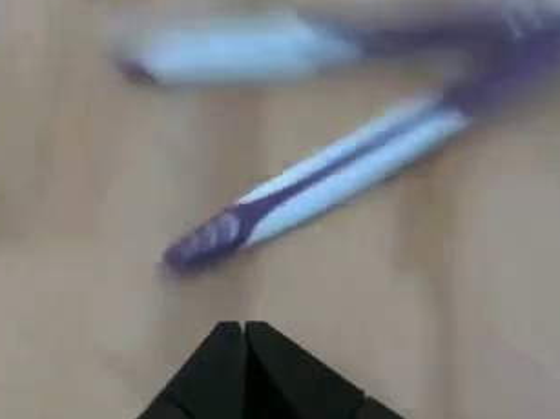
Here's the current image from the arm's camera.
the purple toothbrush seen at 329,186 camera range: 0.159 m
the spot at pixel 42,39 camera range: 0.206 m
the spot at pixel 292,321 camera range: 0.145 m
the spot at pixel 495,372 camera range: 0.133 m
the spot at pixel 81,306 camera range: 0.157 m
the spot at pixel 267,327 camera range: 0.102 m
